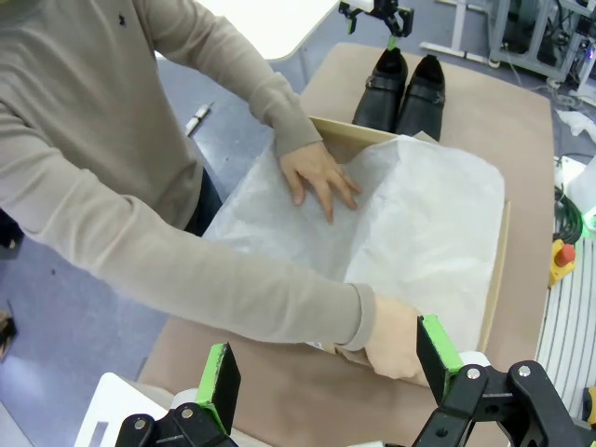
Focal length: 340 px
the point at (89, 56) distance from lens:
33.3 centimetres
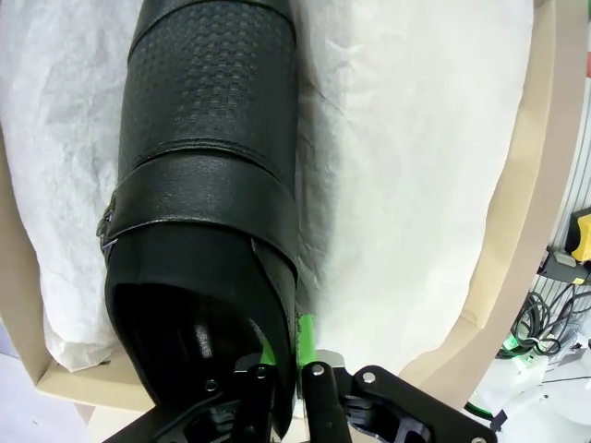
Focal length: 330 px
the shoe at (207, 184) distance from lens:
9.1 centimetres
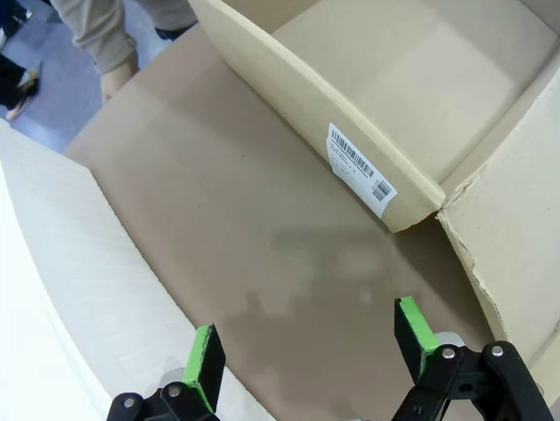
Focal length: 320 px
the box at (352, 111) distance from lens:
13.1 centimetres
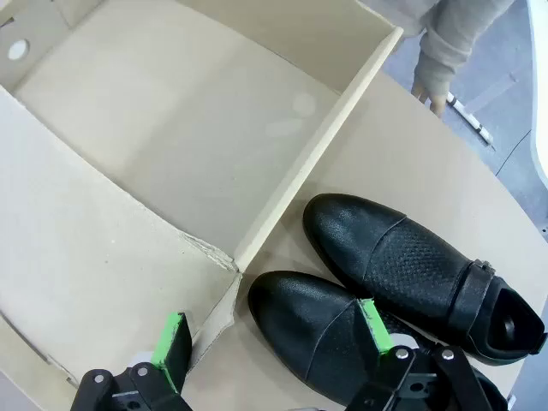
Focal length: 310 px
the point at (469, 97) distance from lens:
149.9 centimetres
